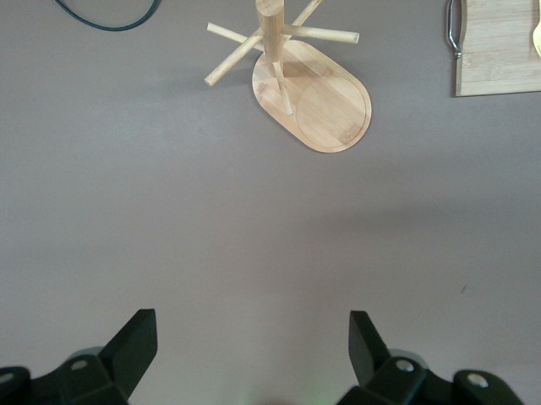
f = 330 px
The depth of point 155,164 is 59.0 cm.
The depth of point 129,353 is 12.3 cm.
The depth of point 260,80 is 55.0 cm.
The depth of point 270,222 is 60.8 cm.
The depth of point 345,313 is 64.1 cm.
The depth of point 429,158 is 58.0 cm.
